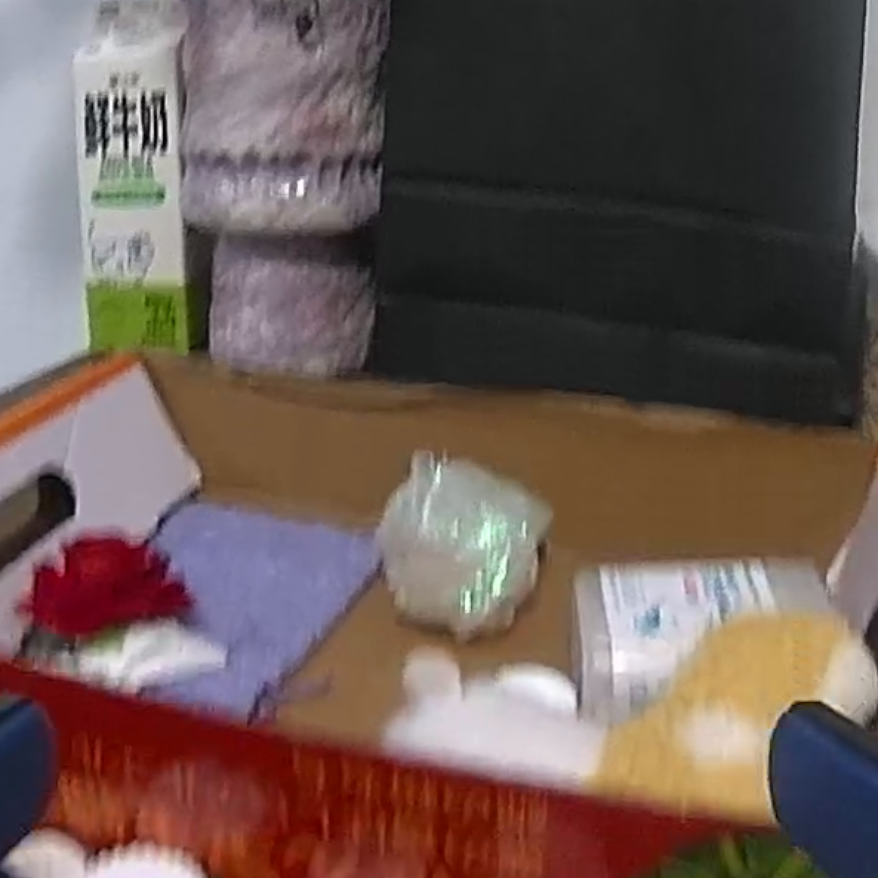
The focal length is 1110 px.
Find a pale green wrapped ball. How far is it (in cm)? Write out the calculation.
Position in the image: (465, 535)
Edges: (382, 515), (535, 585)
Size in the image = sqrt((535 - 382)^2 + (585 - 515)^2) = 168 px
Physical size ≈ 6.0 cm
Depth = focal length * physical size / size in the image = 1110 * 6.0 / 168 = 39.6 cm
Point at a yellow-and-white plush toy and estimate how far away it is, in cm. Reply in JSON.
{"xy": [709, 705], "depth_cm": 26.3}
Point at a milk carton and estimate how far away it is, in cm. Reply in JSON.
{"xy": [132, 187], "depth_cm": 68.4}
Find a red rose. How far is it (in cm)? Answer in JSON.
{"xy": [102, 587], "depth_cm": 35.8}
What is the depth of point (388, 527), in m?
0.393
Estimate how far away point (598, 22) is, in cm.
52.6
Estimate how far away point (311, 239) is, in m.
0.640
